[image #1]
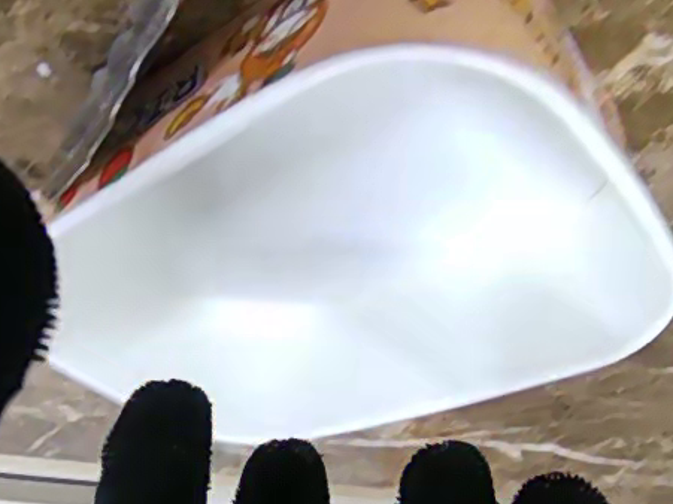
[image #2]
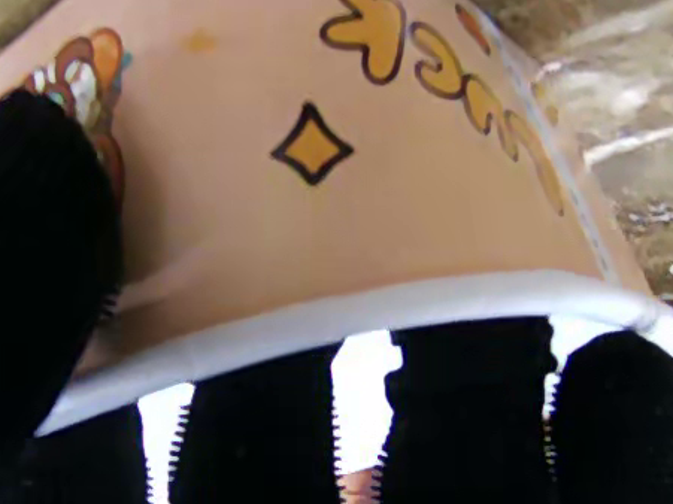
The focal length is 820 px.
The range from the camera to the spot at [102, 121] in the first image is 242 millimeters.
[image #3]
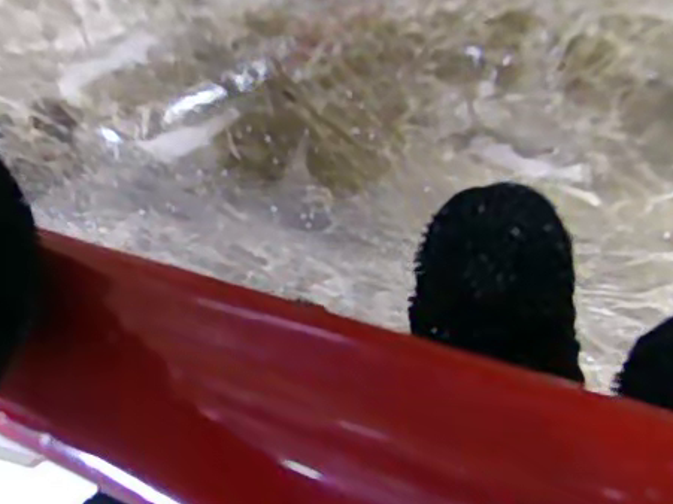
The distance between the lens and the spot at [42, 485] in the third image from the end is 527 millimeters.
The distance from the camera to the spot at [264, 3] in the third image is 106 millimeters.
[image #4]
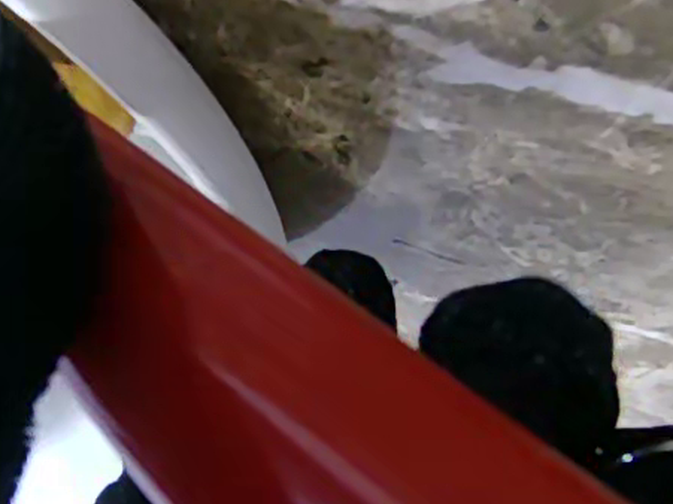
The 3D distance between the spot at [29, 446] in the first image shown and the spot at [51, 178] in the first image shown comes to 269 millimeters.
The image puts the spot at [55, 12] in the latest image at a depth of 157 millimeters.
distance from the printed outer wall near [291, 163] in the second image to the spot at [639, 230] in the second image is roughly 164 millimeters
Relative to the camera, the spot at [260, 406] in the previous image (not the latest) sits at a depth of 85 millimeters.
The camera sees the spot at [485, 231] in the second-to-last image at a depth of 111 millimeters.
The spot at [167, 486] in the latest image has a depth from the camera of 85 millimeters.
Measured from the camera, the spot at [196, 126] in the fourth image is 181 millimeters away.
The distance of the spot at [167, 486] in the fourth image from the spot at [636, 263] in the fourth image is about 154 millimeters.
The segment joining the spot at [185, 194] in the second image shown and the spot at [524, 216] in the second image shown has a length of 41 millimeters.
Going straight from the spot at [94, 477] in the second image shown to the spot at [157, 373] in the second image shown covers 33 millimeters.
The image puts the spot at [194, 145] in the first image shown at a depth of 176 millimeters.
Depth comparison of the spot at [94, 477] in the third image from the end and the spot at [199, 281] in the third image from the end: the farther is the spot at [94, 477] in the third image from the end.
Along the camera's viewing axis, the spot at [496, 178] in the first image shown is 233 millimeters out.
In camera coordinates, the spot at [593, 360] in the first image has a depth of 248 millimeters.
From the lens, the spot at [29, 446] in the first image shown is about 471 millimeters away.
